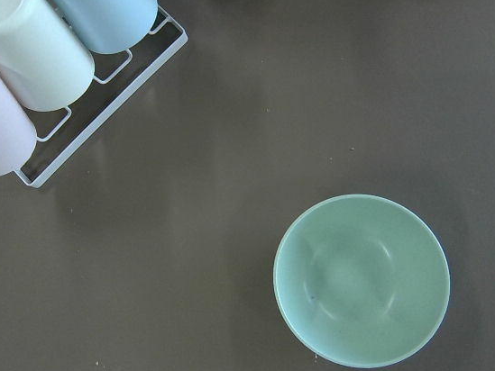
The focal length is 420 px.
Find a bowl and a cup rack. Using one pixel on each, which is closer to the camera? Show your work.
Bowl: at (362, 271), depth ~ 37.9 cm
Cup rack: at (65, 128), depth ~ 44.0 cm
Depths: 37.9 < 44.0
Answer: bowl
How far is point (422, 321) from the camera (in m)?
0.336
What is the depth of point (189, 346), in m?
0.393
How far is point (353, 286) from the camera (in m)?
0.379
